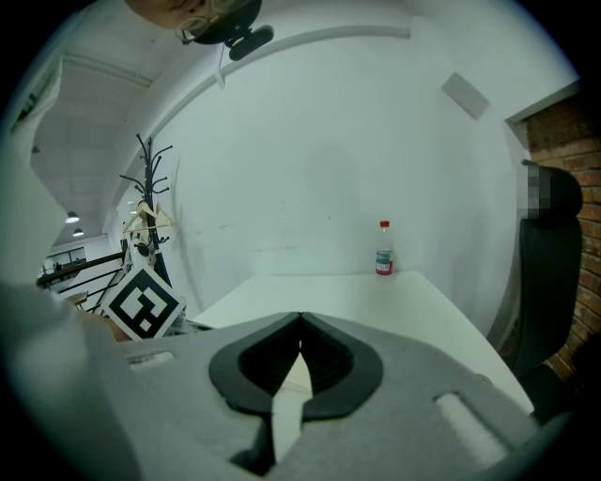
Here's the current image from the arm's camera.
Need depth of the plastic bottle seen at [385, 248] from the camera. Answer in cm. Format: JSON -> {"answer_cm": 45.3}
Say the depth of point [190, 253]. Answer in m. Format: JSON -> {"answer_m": 0.921}
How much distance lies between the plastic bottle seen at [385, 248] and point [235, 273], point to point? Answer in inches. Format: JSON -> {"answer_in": 31.5}
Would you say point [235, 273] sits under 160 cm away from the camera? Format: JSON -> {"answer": true}
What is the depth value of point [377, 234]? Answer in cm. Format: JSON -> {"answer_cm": 55.1}
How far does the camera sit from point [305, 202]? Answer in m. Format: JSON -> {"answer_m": 0.615}
